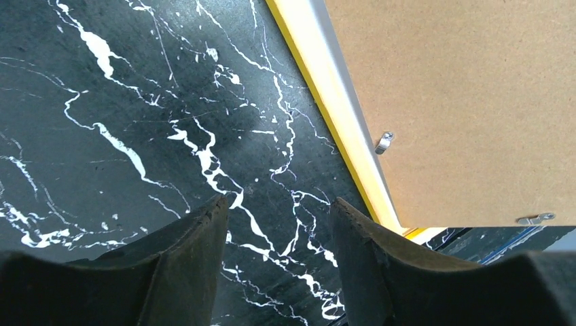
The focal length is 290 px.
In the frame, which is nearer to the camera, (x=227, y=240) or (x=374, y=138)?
(x=374, y=138)

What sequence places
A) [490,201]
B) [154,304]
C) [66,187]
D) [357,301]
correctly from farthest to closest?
[490,201] → [66,187] → [357,301] → [154,304]

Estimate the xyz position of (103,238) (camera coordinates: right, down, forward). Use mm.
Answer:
(-141, 57, 229)

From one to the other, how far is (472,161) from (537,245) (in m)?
0.282

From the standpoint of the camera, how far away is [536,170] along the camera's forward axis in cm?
19.9

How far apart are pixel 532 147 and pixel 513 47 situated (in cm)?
7.3

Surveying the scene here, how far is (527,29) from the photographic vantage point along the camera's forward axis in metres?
0.148

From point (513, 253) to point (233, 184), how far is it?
376 mm

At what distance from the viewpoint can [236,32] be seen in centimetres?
19.5

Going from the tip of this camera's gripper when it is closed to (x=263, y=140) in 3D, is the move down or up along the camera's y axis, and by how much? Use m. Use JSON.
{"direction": "up", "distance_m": 0.038}

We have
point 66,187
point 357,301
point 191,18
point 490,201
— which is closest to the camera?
point 357,301

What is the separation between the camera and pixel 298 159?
0.802 feet

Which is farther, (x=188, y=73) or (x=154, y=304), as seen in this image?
(x=188, y=73)

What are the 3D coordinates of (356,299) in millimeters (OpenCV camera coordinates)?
(24, 44, 96)

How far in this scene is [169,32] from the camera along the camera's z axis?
185 mm

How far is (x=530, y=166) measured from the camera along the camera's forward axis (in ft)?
0.652

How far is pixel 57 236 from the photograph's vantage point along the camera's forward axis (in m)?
0.219

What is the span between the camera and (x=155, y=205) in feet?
0.751

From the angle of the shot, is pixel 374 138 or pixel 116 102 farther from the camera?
pixel 374 138

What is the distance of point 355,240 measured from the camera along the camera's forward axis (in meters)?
0.098

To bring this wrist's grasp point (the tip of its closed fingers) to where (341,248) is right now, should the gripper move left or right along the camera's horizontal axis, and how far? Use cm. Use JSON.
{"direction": "right", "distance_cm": 2.6}

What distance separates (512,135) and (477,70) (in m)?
0.054

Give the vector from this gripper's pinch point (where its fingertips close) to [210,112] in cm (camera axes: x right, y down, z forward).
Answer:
(-4.9, -5.6, 6.2)

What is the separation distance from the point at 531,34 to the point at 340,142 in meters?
0.131

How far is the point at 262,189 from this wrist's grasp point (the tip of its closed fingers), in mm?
99

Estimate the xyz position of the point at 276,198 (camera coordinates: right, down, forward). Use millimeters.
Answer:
(-6, 28, 254)

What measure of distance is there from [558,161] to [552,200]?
0.038 m
